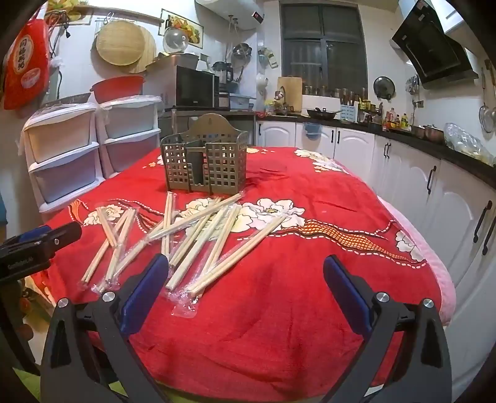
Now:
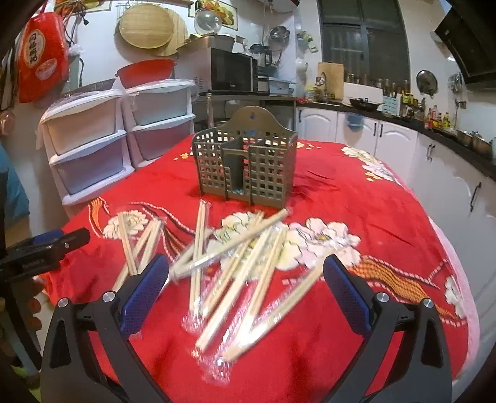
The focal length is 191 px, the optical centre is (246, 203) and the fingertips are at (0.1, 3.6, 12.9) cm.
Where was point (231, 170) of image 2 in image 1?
[193, 166]
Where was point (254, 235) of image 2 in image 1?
[212, 211]
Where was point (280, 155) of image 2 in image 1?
[231, 148]
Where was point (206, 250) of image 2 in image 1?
[173, 222]
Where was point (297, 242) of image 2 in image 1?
[249, 214]
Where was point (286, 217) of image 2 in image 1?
[239, 199]
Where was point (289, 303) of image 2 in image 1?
[242, 250]
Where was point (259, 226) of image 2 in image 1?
[217, 205]
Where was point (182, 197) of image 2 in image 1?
[152, 193]
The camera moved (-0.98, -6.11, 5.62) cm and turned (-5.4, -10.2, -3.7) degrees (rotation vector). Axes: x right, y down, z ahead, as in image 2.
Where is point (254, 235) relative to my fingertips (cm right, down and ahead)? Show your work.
Same point in image 1: (212, 211)
Lens distortion: small
Without the rotation = (212, 211) rotated by (5.4, 10.2, 3.7) degrees = (246, 192)
Parallax in y = 192 - 235 = -43 px
Pixels from centre = 192 - 203 = -11 px
Depth = (focal length * move down - pixels from centre * move ahead) / parallax = (191 * (-6.11) - (-11) * 5.62) / (-43) = (-1167.01 - (-61.82)) / (-43) = -1105.19 / (-43) = 25.7 cm
Right of the camera = (x - centre x) * depth / focal length = (254 - 246) * 25.7 / 191 = 1.1 cm
Down from the camera = (y - centre y) * depth / focal length = (235 - 203) * 25.7 / 191 = 4.3 cm
From the fingertips = (right, down, depth) - fingertips = (1.1, 4.3, 25.7) - (0.1, 3.6, 12.9) = (1.0, 0.7, 12.8) cm
Would the fingertips close on that exact spot? no
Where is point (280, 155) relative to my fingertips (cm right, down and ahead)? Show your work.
Same point in image 1: (231, 148)
Lens distortion: small
Without the rotation = (231, 148) rotated by (5.4, 10.2, 3.7) degrees = (269, 128)
Parallax in y = 128 - 155 = -27 px
Pixels from centre = 128 - 203 = -75 px
Depth = (focal length * move down - pixels from centre * move ahead) / parallax = (191 * (-6.11) - (-75) * 5.62) / (-27) = (-1167.01 - (-421.5)) / (-27) = -745.51 / (-27) = 27.6 cm
Right of the camera ~ 5.1 cm
Down from the camera ~ -7.2 cm
From the fingertips = (right, down, depth) - fingertips = (5.1, -7.2, 27.6) - (0.1, 3.6, 12.9) = (5.0, -10.8, 14.7) cm
Would the fingertips close on that exact spot? no
